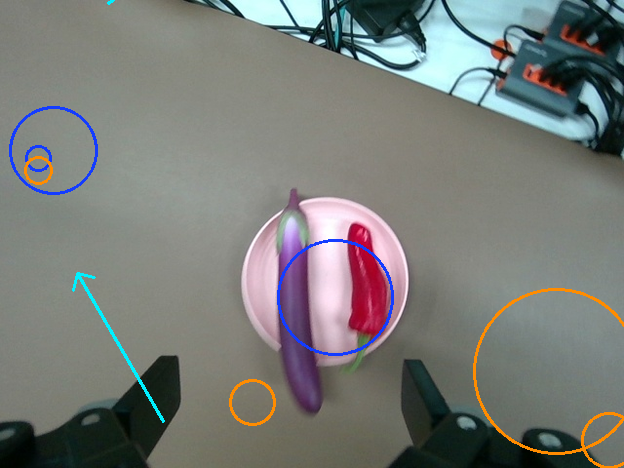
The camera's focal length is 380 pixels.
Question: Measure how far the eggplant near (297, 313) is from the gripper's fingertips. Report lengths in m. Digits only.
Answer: 0.257

